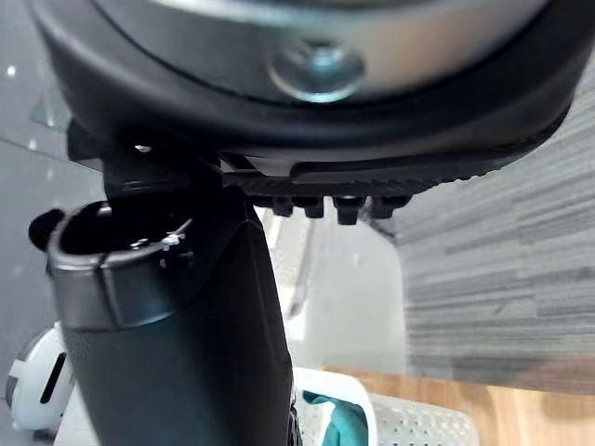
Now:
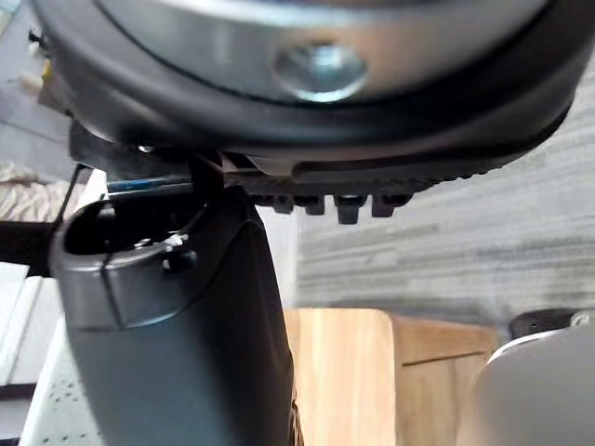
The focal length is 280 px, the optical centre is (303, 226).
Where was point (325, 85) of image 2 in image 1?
moved
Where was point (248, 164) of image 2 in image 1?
on the gripper
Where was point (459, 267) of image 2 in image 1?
out of view
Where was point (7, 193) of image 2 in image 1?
hidden
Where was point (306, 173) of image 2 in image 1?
on the gripper
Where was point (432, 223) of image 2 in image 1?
[582, 267]
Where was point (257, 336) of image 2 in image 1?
on the gripper
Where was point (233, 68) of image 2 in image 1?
moved
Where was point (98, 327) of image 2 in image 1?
on the gripper
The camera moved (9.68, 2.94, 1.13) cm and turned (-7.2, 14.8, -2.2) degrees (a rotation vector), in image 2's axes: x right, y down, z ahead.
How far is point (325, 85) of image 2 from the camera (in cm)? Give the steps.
In image 1: it moved, so can't triangulate
Depth by eye ≈ 4.9 cm
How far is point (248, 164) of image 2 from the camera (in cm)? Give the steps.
In image 1: it moves with the camera, so can't triangulate
Depth by eye ≈ 6.6 cm
